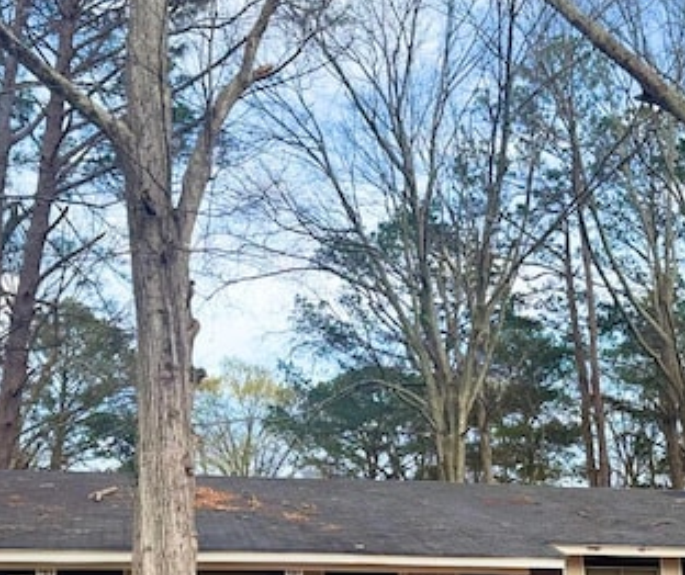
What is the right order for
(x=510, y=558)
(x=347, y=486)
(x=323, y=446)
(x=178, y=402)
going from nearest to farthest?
(x=178, y=402) → (x=510, y=558) → (x=347, y=486) → (x=323, y=446)

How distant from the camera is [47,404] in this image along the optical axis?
78.5 feet

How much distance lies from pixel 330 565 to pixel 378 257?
11375mm

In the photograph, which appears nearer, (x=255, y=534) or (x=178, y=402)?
(x=178, y=402)

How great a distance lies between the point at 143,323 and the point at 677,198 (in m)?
15.6

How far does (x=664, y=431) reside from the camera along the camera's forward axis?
88.9ft

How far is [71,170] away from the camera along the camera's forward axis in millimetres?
20101

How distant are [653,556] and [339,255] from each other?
10.8m

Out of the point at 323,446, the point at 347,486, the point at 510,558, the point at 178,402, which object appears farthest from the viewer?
the point at 323,446

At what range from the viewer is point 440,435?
70.1 feet

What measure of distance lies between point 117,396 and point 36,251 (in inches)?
178

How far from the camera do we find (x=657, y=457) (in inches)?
1092

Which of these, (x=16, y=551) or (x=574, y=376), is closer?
(x=16, y=551)

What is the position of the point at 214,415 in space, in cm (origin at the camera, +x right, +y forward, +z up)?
(-385, 3013, -387)

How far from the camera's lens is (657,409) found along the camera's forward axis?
26.6 meters

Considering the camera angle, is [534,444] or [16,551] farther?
[534,444]

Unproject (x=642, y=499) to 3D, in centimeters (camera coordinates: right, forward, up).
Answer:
(498, 1654, -353)

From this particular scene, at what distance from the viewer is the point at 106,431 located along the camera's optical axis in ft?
76.8

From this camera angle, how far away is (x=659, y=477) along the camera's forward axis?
92.3 ft

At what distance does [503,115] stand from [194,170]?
1214 centimetres

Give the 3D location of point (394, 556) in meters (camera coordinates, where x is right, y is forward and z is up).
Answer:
(0.61, 11.79, -3.19)

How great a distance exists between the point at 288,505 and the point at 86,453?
11.1 meters

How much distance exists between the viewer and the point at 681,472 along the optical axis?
25.1 meters
